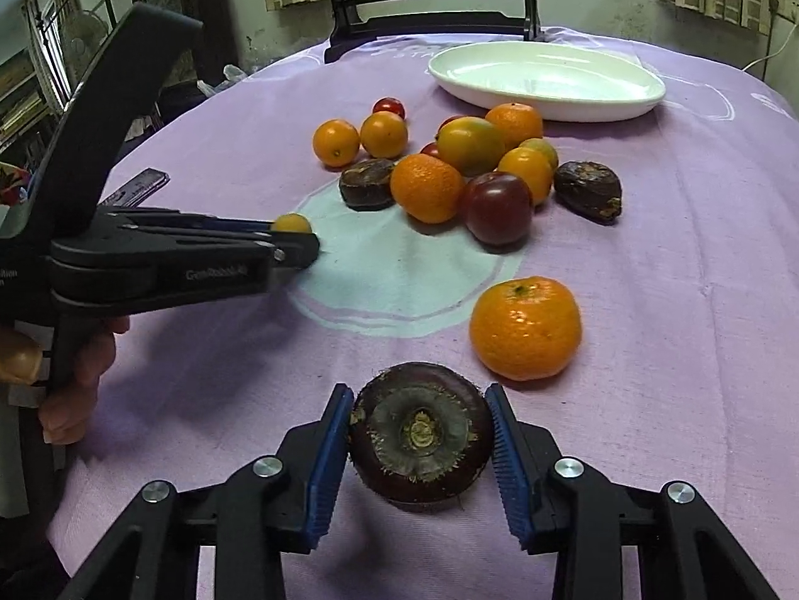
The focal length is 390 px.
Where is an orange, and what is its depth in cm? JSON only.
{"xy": [524, 323], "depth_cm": 13.4}
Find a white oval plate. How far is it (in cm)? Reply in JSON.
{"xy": [573, 84], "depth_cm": 36.7}
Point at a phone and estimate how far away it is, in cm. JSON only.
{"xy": [150, 181], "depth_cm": 33.7}
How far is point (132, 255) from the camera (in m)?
0.089
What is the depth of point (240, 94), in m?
0.494
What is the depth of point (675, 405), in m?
0.128
